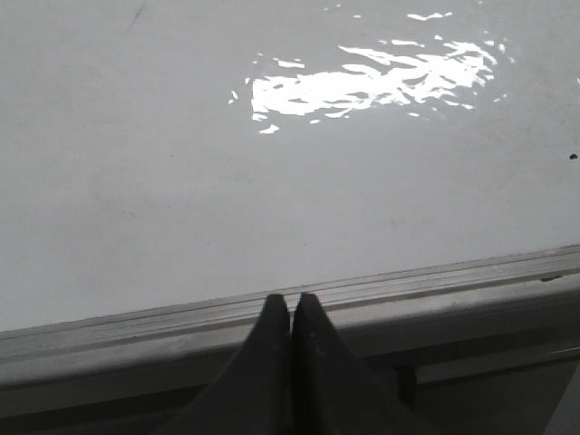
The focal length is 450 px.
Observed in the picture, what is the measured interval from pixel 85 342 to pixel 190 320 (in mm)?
39

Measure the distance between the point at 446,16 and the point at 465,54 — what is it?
0.81 inches

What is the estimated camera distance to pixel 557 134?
19.9cm

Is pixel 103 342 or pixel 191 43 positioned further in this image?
pixel 191 43

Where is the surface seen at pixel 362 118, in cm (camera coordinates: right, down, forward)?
(3.2, -3.6, 19.8)

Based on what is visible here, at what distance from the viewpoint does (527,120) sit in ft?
0.66

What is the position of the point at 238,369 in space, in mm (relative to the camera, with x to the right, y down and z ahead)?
(-9, 29, 78)

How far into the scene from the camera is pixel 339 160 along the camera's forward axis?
0.633 ft

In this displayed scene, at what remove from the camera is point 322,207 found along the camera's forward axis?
18.8 cm

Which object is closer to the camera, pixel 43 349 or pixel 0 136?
pixel 43 349

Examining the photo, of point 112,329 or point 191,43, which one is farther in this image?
point 191,43

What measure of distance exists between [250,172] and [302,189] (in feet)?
0.08

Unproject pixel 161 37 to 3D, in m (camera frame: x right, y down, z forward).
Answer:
(-0.058, -0.073, 0.202)

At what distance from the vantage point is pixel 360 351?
0.17 m

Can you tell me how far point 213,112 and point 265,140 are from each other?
26mm

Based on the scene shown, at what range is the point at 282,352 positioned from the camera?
84 mm

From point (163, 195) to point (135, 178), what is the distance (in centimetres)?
1.4

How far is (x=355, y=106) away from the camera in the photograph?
0.654 ft

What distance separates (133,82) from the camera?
0.648 feet

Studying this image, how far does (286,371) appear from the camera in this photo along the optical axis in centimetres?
8.4

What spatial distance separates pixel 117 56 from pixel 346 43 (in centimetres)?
10.3
